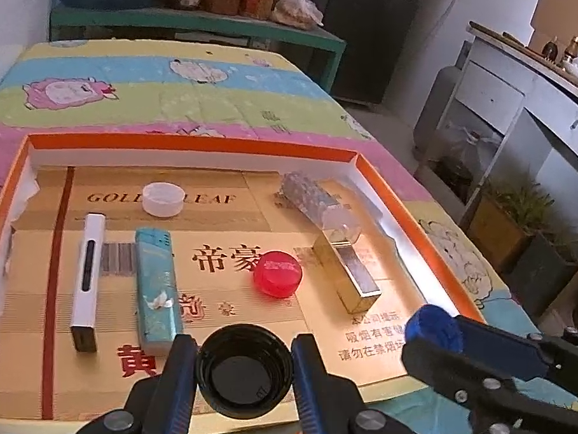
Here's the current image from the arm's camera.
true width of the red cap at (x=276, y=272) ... 1.1 in
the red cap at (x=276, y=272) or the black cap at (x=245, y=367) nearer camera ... The black cap
